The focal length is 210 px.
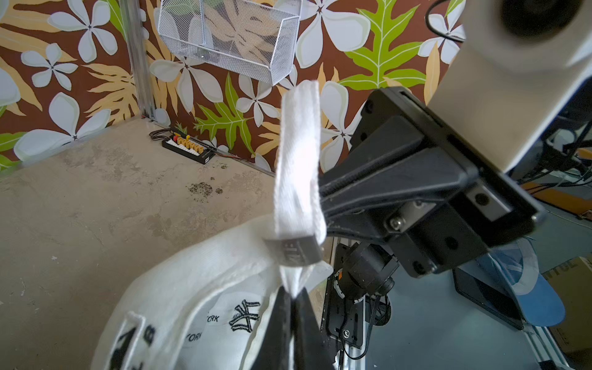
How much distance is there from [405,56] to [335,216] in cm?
50.1

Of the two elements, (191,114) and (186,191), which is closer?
(186,191)

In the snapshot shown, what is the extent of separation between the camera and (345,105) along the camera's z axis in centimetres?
54.6

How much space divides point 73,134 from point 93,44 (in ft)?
0.750

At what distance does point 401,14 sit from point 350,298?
554 millimetres

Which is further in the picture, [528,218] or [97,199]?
[97,199]

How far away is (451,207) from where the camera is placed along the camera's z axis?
108mm

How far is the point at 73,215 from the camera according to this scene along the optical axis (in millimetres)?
407

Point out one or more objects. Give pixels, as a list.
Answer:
- white strap (297,154)
- grey metal buckle (293,253)

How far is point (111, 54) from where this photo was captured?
0.575m

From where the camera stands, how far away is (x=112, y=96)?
620 millimetres

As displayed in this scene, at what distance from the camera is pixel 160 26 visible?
1.417 feet

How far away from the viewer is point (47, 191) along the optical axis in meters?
0.425

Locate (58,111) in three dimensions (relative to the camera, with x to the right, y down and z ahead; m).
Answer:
(-0.580, -0.164, 0.511)

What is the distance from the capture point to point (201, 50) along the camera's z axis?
44.4 cm

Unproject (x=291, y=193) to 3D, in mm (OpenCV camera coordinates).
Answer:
(-1, 4, 81)

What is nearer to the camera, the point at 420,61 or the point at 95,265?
the point at 95,265

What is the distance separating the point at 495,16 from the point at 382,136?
5.3 cm
